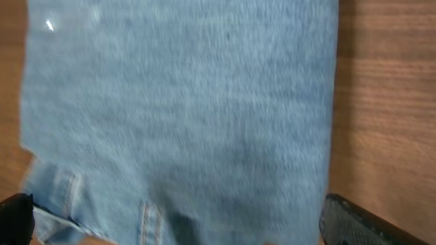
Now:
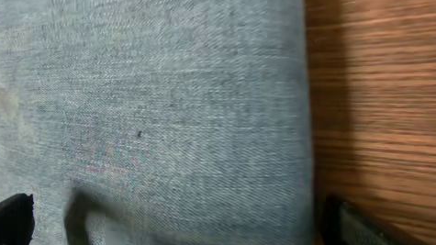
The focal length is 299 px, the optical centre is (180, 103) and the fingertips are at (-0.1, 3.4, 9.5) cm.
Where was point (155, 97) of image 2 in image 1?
[244, 10]
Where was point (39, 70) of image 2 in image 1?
out of view
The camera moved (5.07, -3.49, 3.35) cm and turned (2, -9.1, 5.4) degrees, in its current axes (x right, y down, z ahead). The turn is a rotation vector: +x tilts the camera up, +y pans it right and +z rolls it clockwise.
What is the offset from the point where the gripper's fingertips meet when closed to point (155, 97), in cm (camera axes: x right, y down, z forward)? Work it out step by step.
Same point in image 1: (244, 10)
Lens distortion: small
With the camera's turn undone = (244, 10) rotated by (-2, 9.1, -5.4) degrees = (286, 9)
Shift in x = 286 - 155 = 131 px
Pixels from centre = 286 - 180 = 106 px
Depth = (focal length * move right - pixels from centre * move ahead) / shift = (299 * 5.07 - 106 * 3.35) / 131 = (1515.93 - 355.1) / 131 = 1160.83 / 131 = 8.9 cm
Right of the camera = (x - centre x) * depth / focal length = (155 - 180) * 8.9 / 299 = -0.7 cm
Down from the camera = (y - centre y) * depth / focal length = (97 - 103) * 8.9 / 299 = -0.2 cm
Offset = (right, down, depth) - fingertips = (-0.7, -0.2, 8.9) - (-0.1, 3.4, 9.5) = (-0.6, -3.6, -0.6) cm
Would the fingertips close on that exact spot? no
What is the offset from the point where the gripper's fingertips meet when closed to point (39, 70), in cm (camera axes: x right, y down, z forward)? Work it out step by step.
Same point in image 1: out of view, so can't triangulate
Depth ~ 12.4 cm
Right of the camera = (x - centre x) * depth / focal length = (39 - 180) * 12.4 / 299 = -5.8 cm
Down from the camera = (y - centre y) * depth / focal length = (70 - 103) * 12.4 / 299 = -1.4 cm
Offset = (right, down, depth) - fingertips = (-5.8, -1.4, 12.4) - (-0.1, 3.4, 9.5) = (-5.7, -4.8, 2.9) cm
Would the fingertips close on that exact spot? no
